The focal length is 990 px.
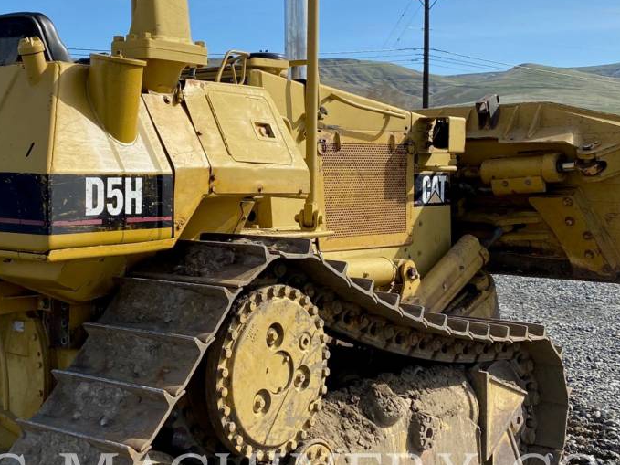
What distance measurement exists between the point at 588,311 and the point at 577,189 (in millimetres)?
6031

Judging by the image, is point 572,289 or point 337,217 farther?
point 572,289

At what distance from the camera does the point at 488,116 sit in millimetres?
7043

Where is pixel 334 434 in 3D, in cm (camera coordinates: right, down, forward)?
(11, 95, 468)

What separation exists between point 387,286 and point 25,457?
3.02 m

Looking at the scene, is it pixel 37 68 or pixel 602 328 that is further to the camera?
pixel 602 328

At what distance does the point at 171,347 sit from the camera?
3.60 metres

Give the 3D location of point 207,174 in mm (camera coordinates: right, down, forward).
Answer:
(-407, -228, 3904)

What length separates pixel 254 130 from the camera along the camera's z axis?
429cm

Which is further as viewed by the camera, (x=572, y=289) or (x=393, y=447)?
(x=572, y=289)

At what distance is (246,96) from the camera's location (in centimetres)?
440

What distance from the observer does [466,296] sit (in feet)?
23.3

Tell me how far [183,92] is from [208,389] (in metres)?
1.20

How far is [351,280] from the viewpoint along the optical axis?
4265mm

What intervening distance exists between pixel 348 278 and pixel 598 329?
7810mm

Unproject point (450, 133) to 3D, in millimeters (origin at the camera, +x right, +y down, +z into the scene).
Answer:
(889, -628, 6380)

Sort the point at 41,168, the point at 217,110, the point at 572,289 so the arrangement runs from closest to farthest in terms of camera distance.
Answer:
the point at 41,168 → the point at 217,110 → the point at 572,289

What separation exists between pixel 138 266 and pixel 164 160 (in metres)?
0.57

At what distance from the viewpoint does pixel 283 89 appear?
16.4 ft

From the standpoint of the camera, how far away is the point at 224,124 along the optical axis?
13.6 feet

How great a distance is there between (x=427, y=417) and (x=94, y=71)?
264cm

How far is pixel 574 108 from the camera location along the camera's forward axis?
6.87 m

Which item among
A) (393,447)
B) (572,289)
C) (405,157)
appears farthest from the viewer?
(572,289)
